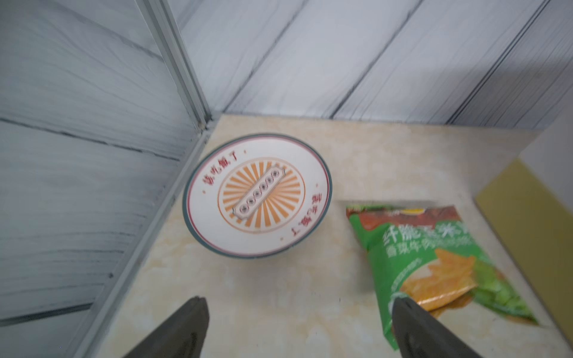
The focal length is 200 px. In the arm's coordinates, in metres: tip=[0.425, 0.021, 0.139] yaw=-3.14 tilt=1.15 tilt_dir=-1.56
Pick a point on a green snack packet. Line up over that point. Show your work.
Green snack packet: pixel (434, 263)
Spot straight below the gripper: (294, 333)
Error right in the picture ~ 0.123 m
Error up in the picture ~ 0.043 m
Picture right, in the arm's axes = (cos(yaw), sin(yaw)) = (cos(-3.14), sin(-3.14)) = (-1.000, -0.002)
Picture up, in the arm's axes = (-sin(yaw), cos(yaw)) = (0.002, -1.000)
Move = error right * picture right + error up * picture up = 0.123 * (-1.000, -0.002) + 0.043 * (0.002, -1.000) = (-0.123, -0.043) m
Target = tip + move = (0.425, 0.021) + (-0.123, -0.043) = (0.302, -0.022) m
Length of the move = sqrt((-0.123)**2 + (-0.043)**2) = 0.130 m
Lined up to begin with (within 0.02 m)? 0.130 >= 0.02, so no
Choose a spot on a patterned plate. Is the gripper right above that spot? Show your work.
Patterned plate: pixel (257, 195)
Spot straight below the gripper: (294, 333)
Error right in the picture ~ -0.050 m
Error up in the picture ~ 0.147 m
Picture right, in the arm's axes = (cos(yaw), sin(yaw)) = (cos(-3.14), sin(-3.14)) = (-1.000, -0.002)
Picture up, in the arm's axes = (-sin(yaw), cos(yaw)) = (0.002, -1.000)
Move = error right * picture right + error up * picture up = -0.050 * (-1.000, -0.002) + 0.147 * (0.002, -1.000) = (0.050, -0.147) m
Target = tip + move = (0.425, 0.021) + (0.050, -0.147) = (0.475, -0.126) m
Length of the move = sqrt(0.050**2 + (-0.147)**2) = 0.155 m
Lined up (within 0.02 m)? 0.155 >= 0.02, so no
